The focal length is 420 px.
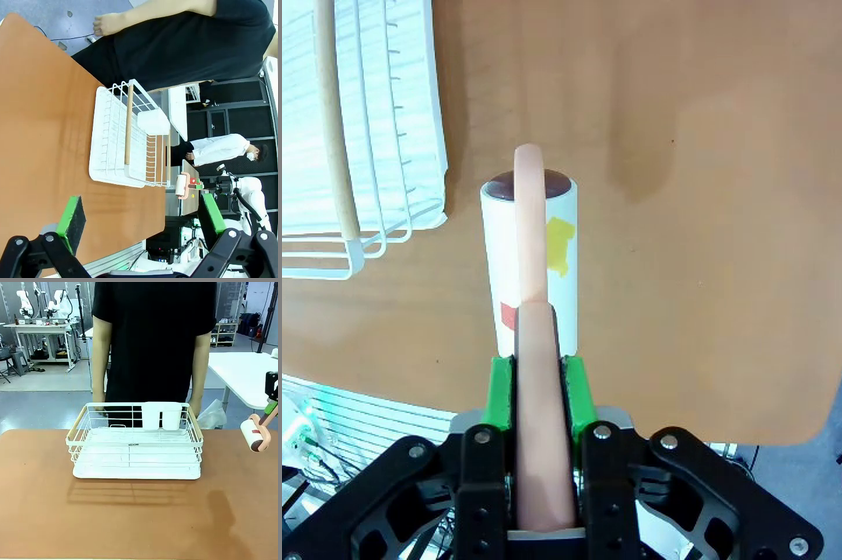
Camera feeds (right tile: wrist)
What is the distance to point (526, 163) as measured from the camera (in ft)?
0.58

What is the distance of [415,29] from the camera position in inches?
13.15

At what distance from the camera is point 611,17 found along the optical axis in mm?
296

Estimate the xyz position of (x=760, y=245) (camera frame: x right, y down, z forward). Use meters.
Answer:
(0.174, -0.031, 0.342)

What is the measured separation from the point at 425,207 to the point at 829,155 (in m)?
0.38

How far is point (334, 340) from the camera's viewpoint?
1.756ft

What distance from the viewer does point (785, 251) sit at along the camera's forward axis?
338 millimetres

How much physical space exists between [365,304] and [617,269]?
316mm

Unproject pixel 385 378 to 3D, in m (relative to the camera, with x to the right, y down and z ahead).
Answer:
(-0.243, 0.135, 0.536)

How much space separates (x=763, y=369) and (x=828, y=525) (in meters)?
1.93

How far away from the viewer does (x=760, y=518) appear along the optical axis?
0.08 metres

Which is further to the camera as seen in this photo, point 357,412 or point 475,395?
point 357,412

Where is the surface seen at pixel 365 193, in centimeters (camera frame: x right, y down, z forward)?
(-21.3, -9.6, 41.9)

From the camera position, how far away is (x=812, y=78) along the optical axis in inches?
10.70

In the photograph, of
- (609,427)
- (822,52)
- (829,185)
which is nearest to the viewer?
(609,427)

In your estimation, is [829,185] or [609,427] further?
[829,185]

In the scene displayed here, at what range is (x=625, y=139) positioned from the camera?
337 mm

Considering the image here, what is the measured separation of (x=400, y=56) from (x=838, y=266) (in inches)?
17.89

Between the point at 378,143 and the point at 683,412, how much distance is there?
43.0cm

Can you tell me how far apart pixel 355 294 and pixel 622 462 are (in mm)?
480

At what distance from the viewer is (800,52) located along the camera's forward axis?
265mm

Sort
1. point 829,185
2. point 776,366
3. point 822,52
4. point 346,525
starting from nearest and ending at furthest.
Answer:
point 346,525 < point 822,52 < point 829,185 < point 776,366

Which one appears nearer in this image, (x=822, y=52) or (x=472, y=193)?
(x=822, y=52)
